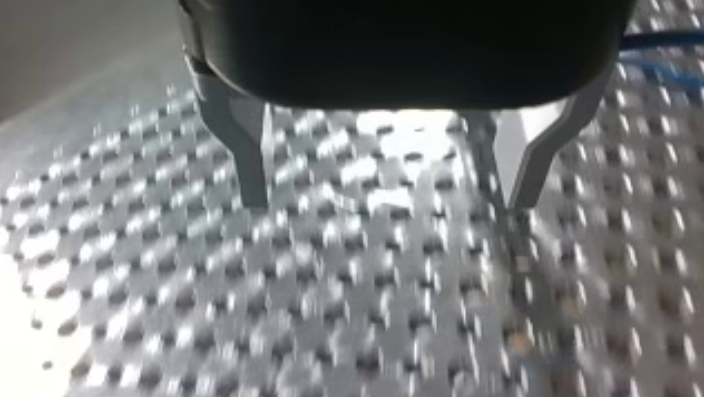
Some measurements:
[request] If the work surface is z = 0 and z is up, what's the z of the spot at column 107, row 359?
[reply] 0 mm
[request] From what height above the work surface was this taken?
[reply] 185 mm
